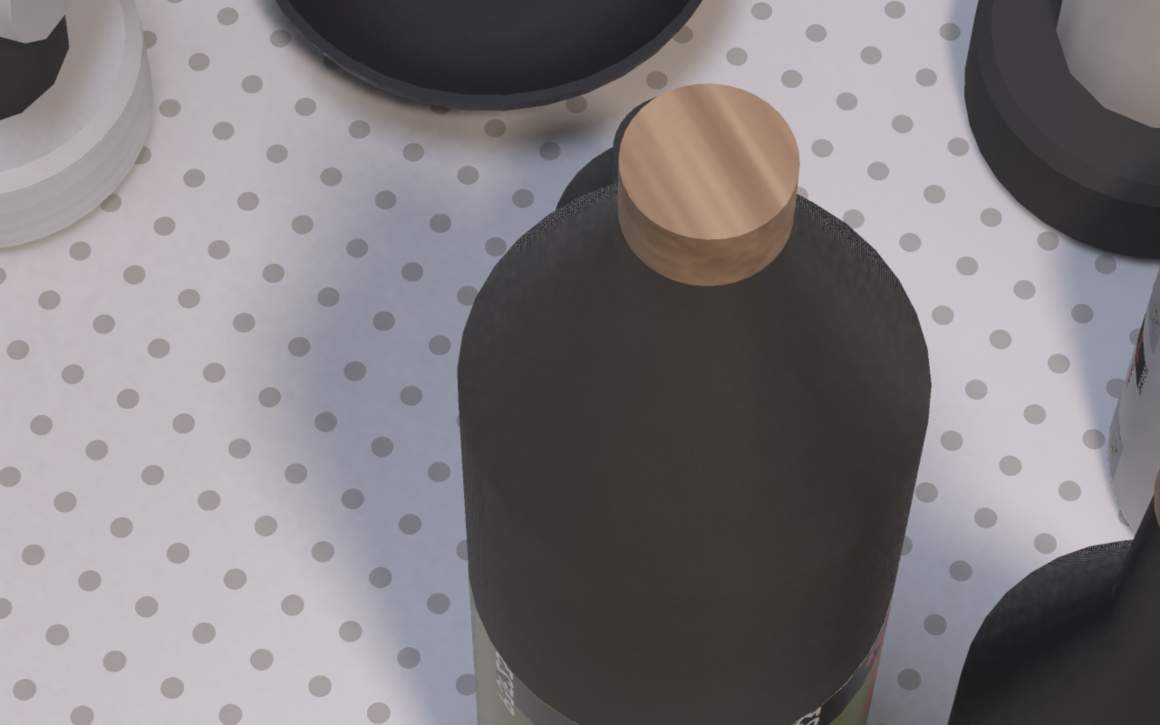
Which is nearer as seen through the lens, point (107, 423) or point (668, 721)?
point (668, 721)

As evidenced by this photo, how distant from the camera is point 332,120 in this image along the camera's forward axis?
94.5 centimetres

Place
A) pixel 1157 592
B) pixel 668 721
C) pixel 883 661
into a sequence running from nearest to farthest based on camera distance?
pixel 1157 592 < pixel 668 721 < pixel 883 661

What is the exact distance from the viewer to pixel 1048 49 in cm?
91.5

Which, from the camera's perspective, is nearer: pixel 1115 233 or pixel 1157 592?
pixel 1157 592

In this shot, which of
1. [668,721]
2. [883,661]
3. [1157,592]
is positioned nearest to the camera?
[1157,592]

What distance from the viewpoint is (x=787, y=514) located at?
2.040ft

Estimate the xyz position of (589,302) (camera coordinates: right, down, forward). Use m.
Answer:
(0.002, -0.010, 0.607)

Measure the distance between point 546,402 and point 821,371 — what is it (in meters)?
0.049

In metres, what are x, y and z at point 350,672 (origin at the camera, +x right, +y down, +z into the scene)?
(-0.057, 0.077, 0.871)

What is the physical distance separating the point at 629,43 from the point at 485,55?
0.132ft

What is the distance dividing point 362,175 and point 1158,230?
0.211 m

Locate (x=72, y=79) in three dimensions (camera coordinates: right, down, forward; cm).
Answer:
(-13.2, -7.4, 91.0)

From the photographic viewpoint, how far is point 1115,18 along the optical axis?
34.43 inches

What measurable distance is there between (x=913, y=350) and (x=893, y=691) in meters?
0.242

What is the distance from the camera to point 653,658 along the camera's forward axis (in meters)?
0.656

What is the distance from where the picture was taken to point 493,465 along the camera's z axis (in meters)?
0.636

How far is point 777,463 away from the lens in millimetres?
615

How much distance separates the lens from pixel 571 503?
2.050 feet

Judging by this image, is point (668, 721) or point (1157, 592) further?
point (668, 721)

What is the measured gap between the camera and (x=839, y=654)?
2.243 ft

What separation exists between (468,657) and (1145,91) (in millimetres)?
224

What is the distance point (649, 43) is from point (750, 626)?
1.001 ft
